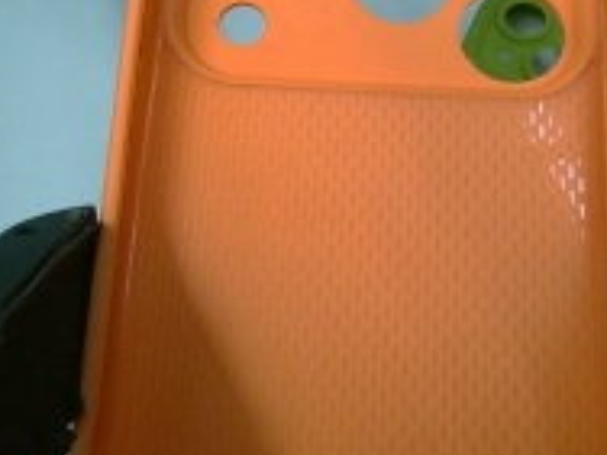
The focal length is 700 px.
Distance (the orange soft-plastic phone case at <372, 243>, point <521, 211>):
0.8 inches
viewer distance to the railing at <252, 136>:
no railing visible
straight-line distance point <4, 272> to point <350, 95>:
1.9 inches
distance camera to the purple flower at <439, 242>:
purple flower not visible
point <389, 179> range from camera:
3.7 inches
